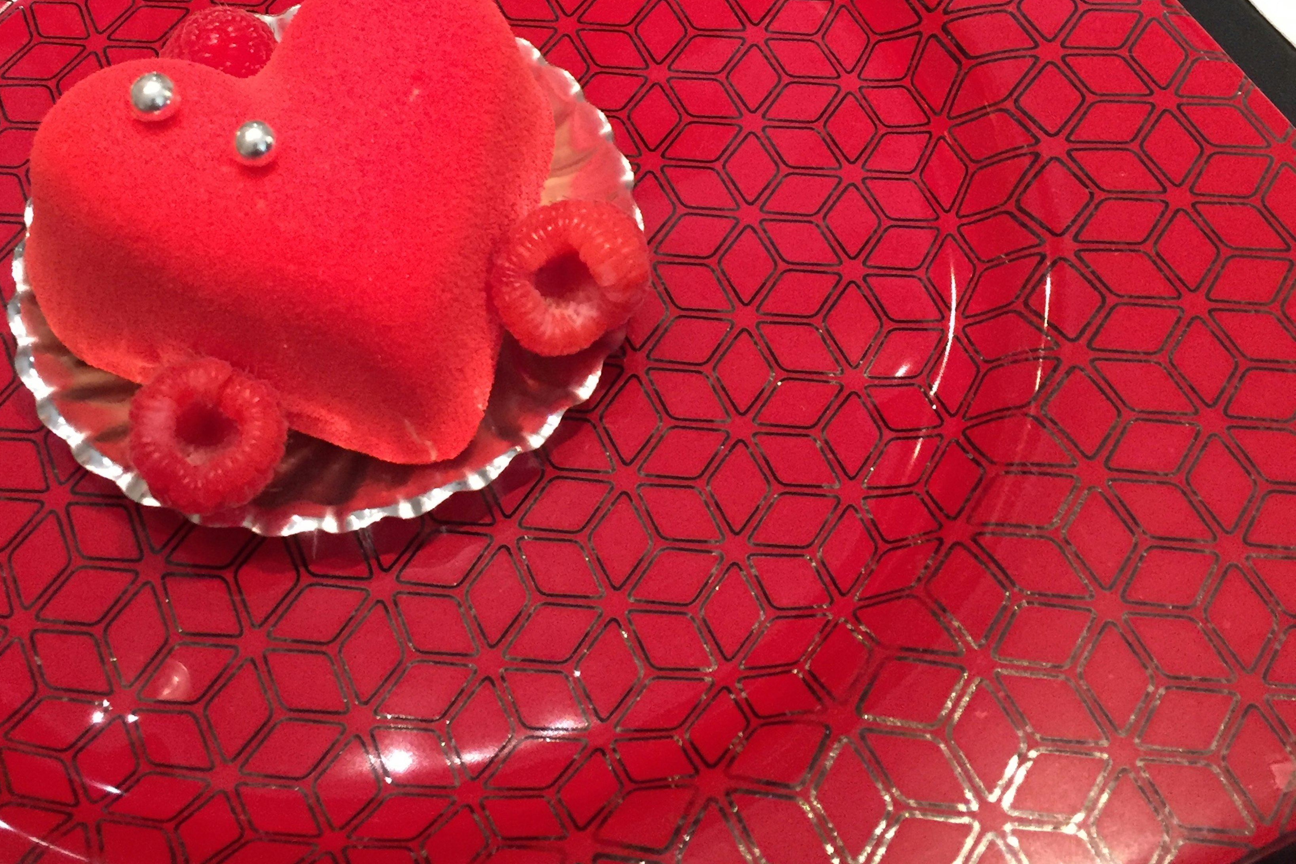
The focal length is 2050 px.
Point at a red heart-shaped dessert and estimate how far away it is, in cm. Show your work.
Pixel: (305, 210)
Endpoints: (34, 291), (552, 137)
Size in the image = √((552 − 34)² + (291 − 137)²) = 540 px
Physical size ≈ 7.7 cm
Distance = focal length × physical size / size in the image = 2050 × 7.7 / 540 = 29.2 cm
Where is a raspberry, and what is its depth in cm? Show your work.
Pixel: (204, 437)
Endpoints: (132, 406), (277, 465)
Size in the image = √((277 − 132)² + (465 − 406)²) = 157 px
Physical size ≈ 2.1 cm
Distance = focal length × physical size / size in the image = 2050 × 2.1 / 157 = 27.4 cm
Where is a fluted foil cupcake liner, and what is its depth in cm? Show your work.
Pixel: (316, 463)
Endpoints: (79, 463), (637, 220)
Size in the image = √((637 − 79)² + (463 − 220)²) = 609 px
Physical size ≈ 8.9 cm
Distance = focal length × physical size / size in the image = 2050 × 8.9 / 609 = 30.0 cm
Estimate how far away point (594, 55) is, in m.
0.337
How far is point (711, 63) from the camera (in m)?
0.336
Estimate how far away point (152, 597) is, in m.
0.291
